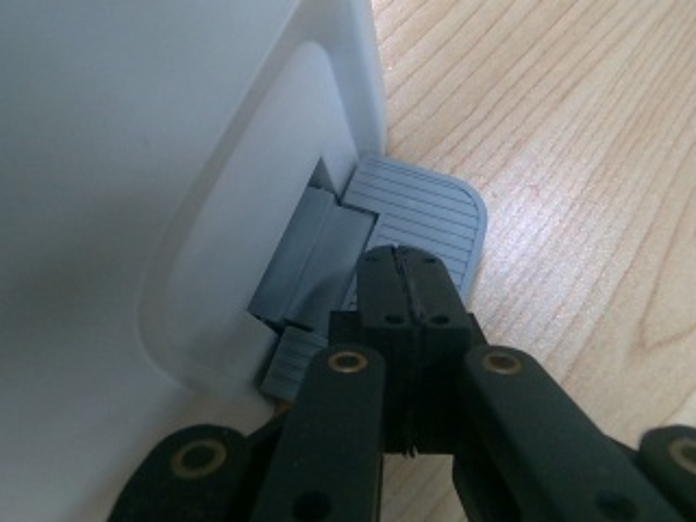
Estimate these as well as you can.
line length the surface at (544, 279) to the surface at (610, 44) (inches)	3.2
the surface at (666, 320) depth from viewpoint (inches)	4.4
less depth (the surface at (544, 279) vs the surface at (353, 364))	surface at (353, 364)
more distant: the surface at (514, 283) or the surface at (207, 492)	surface at (514, 283)
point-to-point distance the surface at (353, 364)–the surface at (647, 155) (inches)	4.3
